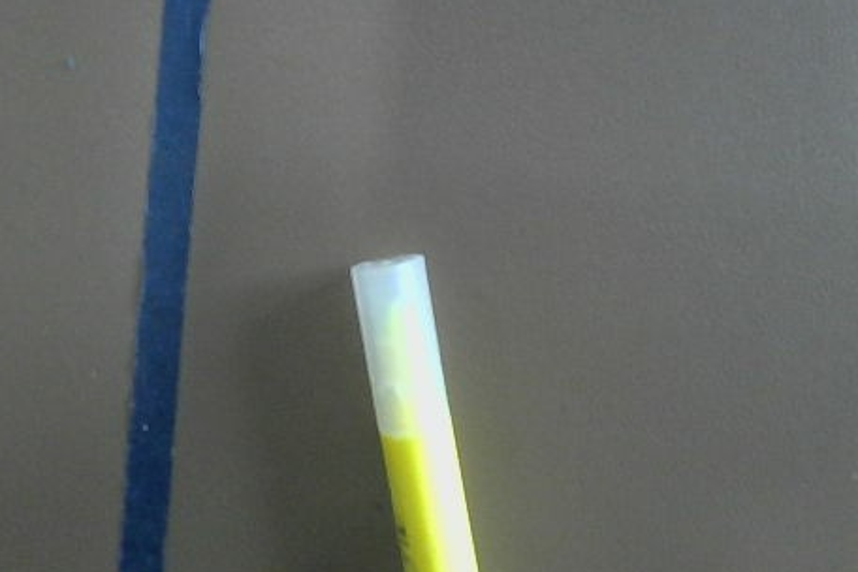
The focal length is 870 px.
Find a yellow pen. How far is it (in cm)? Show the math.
Location: (409, 476)
Edge pixels: (382, 451), (455, 438)
Apparent size = √((455 − 382)² + (451 − 438)²) = 74 px
Physical size ≈ 1.5 cm
Depth = focal length × physical size / apparent size = 870 × 1.5 / 74 = 17.6 cm
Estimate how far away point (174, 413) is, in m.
0.190
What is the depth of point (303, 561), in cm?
19.2
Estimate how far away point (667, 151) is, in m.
0.191
